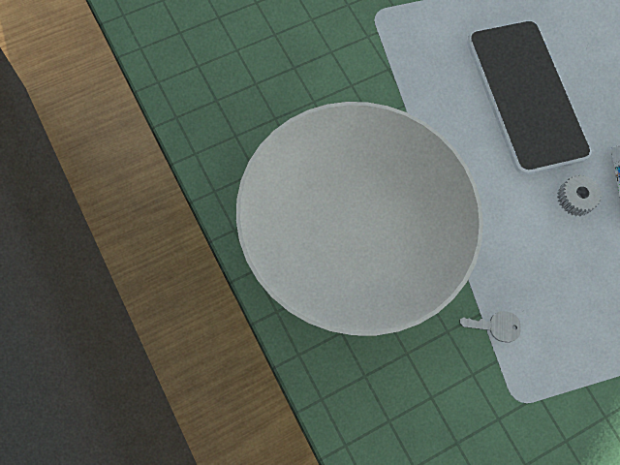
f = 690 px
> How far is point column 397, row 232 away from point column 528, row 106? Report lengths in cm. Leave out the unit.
16.7
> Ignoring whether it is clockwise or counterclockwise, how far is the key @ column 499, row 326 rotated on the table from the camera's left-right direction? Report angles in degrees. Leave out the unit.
6
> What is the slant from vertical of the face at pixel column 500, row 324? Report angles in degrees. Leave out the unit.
90
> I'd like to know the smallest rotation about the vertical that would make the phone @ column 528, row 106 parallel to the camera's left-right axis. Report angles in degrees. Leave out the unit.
75
